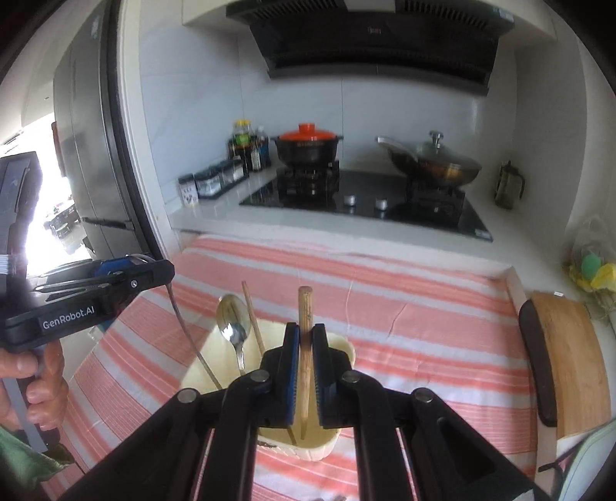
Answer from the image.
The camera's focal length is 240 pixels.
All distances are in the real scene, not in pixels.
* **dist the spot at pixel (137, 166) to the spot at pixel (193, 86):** 0.385 meters
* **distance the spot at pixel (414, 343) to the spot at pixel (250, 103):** 1.154 meters
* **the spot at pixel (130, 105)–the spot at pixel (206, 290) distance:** 0.594 meters
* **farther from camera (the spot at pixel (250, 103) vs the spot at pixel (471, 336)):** the spot at pixel (250, 103)
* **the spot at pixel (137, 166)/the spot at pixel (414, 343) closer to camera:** the spot at pixel (414, 343)
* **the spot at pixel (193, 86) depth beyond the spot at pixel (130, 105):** 0.197 meters
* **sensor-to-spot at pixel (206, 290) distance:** 0.482 meters
